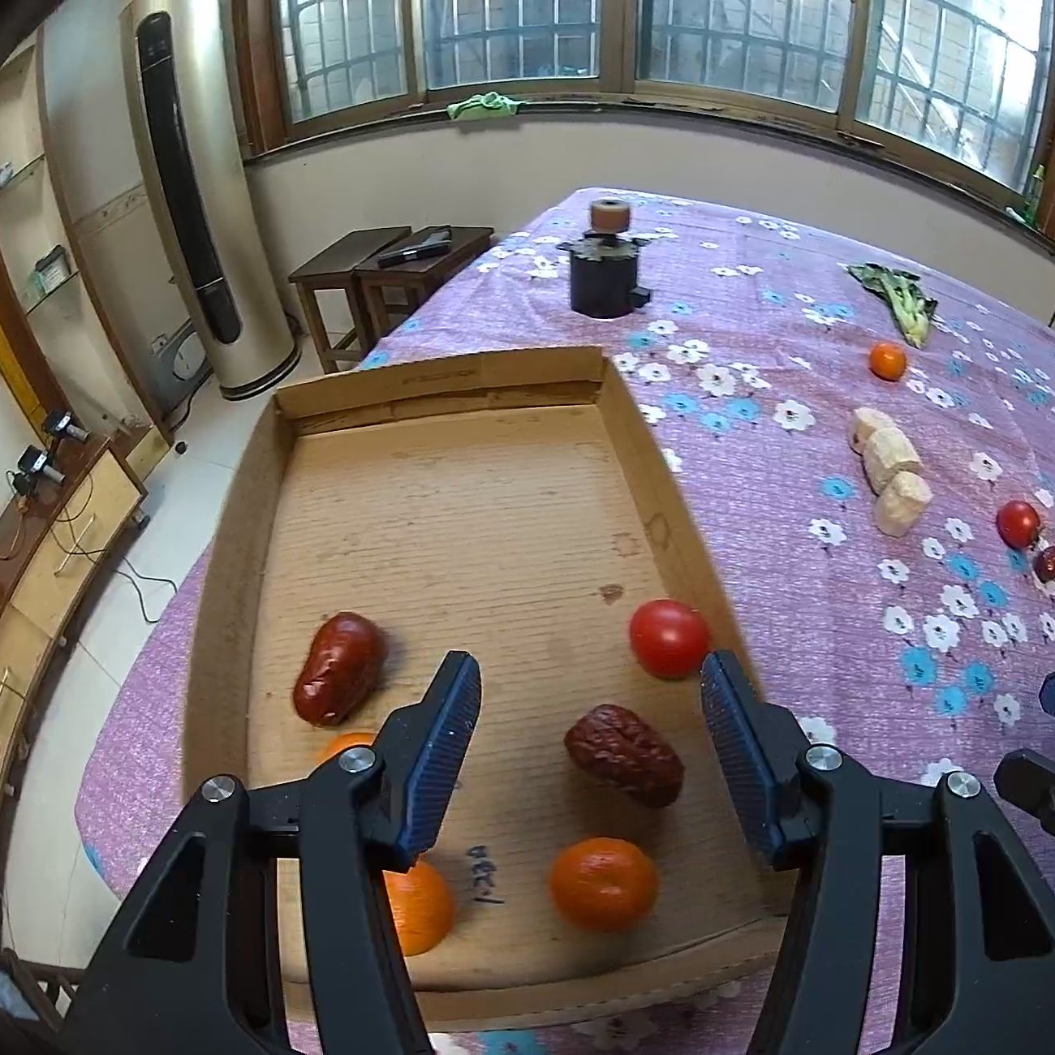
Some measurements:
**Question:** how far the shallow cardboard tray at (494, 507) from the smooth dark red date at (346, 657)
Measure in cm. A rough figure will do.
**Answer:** About 11 cm.

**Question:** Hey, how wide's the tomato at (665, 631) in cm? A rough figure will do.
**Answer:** About 3 cm.

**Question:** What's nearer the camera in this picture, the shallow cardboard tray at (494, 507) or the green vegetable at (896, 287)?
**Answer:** The shallow cardboard tray.

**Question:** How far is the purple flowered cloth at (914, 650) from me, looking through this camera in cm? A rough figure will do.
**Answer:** About 20 cm.

